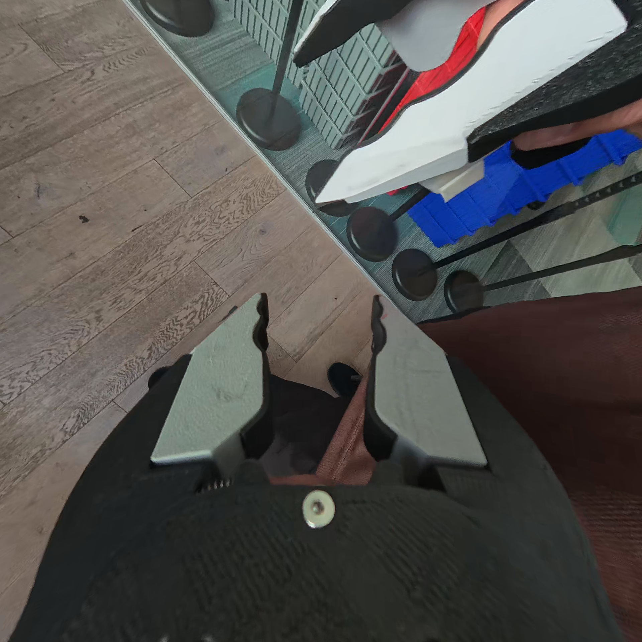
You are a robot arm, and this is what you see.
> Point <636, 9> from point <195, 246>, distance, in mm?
Just about 997 mm.
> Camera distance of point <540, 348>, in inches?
7.2 in or so.
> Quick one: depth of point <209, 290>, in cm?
Point <209, 290> sits about 91.0 cm away.
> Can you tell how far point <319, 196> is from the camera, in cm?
That's 12.5 cm.
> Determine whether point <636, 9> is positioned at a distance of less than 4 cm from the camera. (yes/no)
No.
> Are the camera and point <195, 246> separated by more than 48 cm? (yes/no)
Yes.
